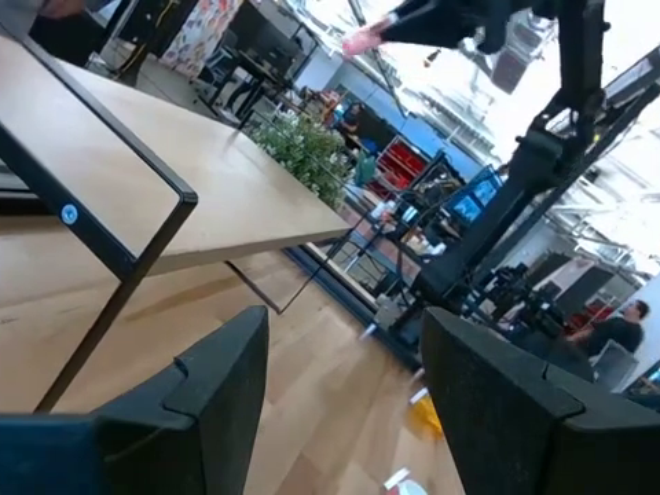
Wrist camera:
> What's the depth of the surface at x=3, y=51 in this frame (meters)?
Somewhere near 0.241 m.
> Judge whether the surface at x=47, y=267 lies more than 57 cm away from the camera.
no
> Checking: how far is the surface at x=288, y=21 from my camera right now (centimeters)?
Approximately 406.4 cm.
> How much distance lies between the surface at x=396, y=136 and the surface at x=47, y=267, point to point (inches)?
Around 141.5 in.
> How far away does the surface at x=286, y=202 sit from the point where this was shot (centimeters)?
About 41.8 cm from the camera.
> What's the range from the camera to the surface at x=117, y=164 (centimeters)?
22.2 cm from the camera.
